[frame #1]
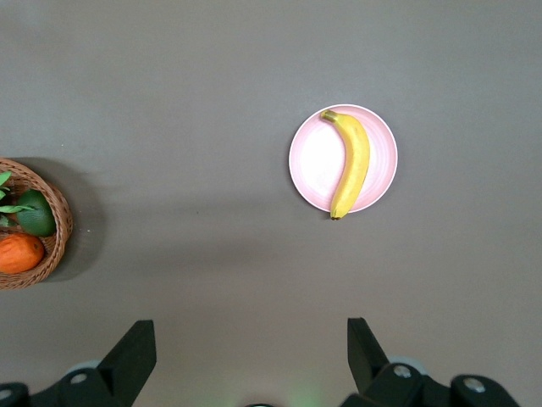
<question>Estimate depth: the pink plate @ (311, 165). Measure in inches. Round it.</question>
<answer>24 in</answer>
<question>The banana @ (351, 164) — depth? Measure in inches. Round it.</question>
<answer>23 in</answer>
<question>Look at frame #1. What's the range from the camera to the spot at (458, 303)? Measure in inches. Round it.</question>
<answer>26 in</answer>
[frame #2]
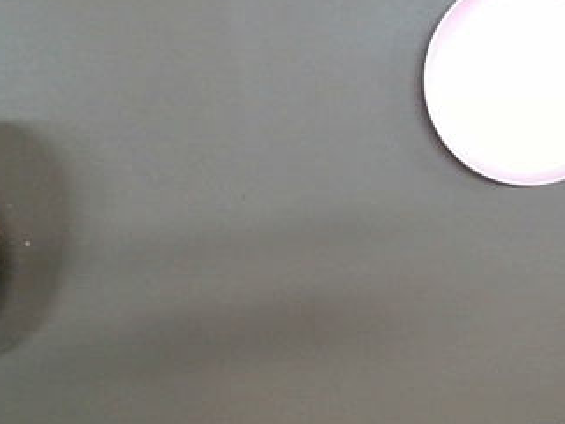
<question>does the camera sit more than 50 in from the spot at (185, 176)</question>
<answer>no</answer>
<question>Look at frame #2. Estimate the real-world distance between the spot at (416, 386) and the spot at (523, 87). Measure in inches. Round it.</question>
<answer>12 in</answer>
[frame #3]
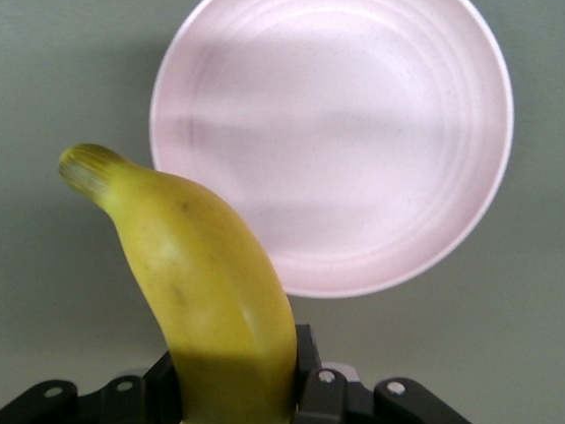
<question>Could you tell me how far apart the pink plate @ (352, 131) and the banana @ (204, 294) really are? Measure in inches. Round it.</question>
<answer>6 in</answer>
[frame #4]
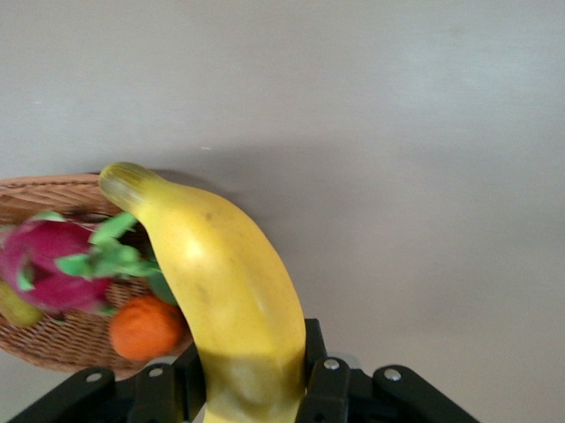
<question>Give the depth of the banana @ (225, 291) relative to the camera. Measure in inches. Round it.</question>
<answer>4 in</answer>
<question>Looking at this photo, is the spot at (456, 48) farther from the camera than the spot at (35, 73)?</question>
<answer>no</answer>
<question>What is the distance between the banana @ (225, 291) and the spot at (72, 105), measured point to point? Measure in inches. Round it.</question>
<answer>15 in</answer>
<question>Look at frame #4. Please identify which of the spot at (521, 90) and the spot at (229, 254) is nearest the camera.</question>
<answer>the spot at (229, 254)</answer>
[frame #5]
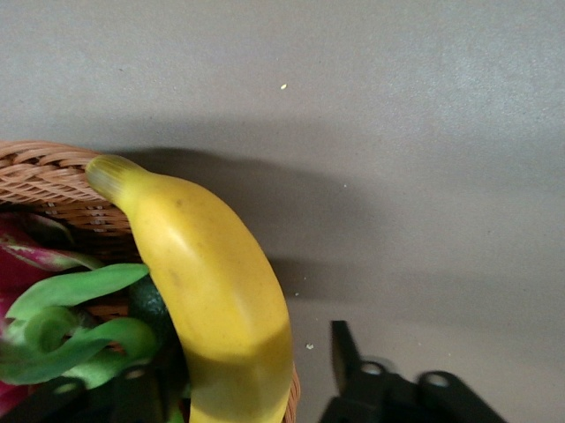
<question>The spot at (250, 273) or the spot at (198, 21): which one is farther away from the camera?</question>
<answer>the spot at (198, 21)</answer>
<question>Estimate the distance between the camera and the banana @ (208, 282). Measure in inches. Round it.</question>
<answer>4 in</answer>
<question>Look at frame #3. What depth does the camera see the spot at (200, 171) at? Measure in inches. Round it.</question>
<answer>10 in</answer>
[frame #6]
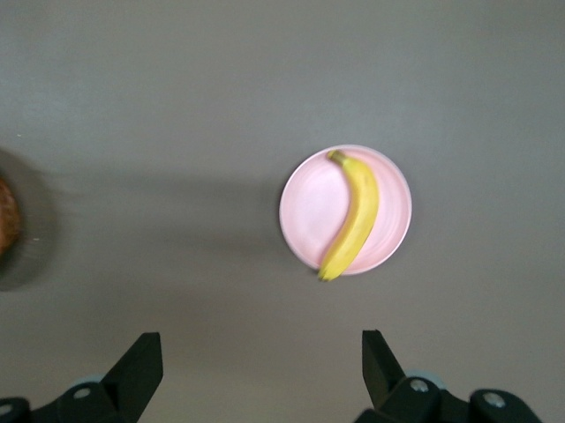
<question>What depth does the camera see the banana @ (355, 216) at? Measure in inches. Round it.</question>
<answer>19 in</answer>
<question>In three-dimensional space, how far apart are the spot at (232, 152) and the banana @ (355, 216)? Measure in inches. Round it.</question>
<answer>8 in</answer>
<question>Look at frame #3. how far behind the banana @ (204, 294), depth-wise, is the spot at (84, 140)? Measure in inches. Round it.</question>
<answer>6 in</answer>
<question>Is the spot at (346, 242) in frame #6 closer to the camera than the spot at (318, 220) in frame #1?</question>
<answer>yes</answer>
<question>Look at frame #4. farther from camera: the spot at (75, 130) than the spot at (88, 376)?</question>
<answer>yes</answer>
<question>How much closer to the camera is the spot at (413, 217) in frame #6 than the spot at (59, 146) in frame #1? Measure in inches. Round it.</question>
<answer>3 in</answer>
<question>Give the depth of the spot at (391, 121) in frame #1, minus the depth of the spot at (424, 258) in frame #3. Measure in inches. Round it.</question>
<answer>14 in</answer>
